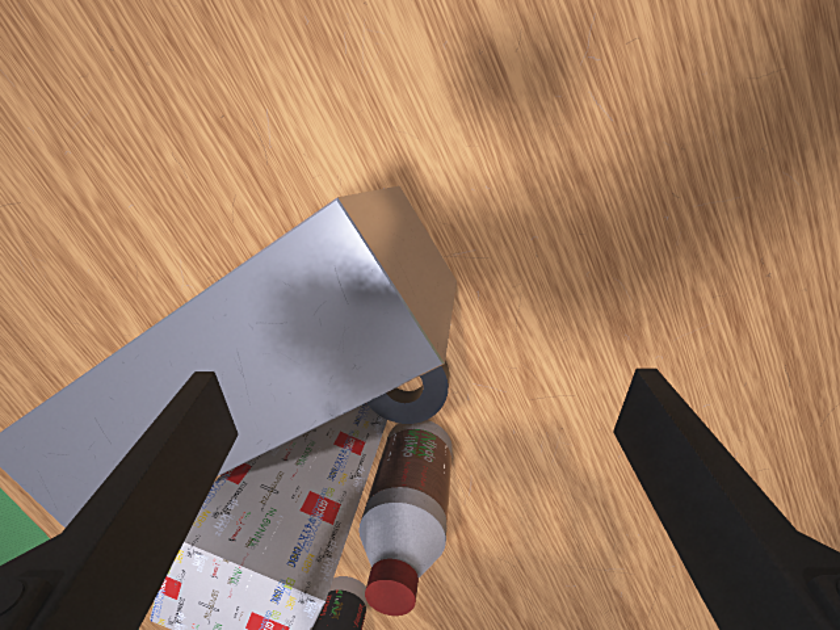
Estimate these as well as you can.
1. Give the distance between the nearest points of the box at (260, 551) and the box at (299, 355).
0.6 centimetres
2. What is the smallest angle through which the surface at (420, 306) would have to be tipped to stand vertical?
0 deg
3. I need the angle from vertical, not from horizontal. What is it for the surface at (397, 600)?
90 deg
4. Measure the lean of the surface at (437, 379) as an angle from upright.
89 deg
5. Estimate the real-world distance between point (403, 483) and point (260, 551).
10.1 centimetres
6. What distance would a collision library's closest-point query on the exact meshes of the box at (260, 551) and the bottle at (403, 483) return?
0.7 centimetres
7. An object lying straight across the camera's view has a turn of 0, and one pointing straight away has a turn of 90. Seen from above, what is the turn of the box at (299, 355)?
32 deg
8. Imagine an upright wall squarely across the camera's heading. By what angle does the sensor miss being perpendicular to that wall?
21 deg
